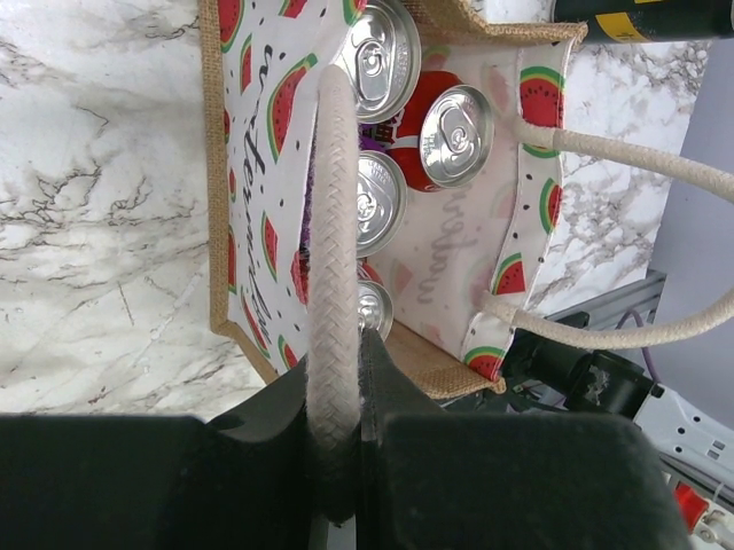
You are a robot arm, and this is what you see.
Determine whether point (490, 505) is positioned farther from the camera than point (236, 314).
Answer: No
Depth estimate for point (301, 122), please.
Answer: 0.163 m
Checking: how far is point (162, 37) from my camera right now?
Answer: 0.246 m
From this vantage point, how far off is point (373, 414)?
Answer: 0.078 m
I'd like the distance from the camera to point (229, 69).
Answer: 0.249 m
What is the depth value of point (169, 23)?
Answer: 0.246 m
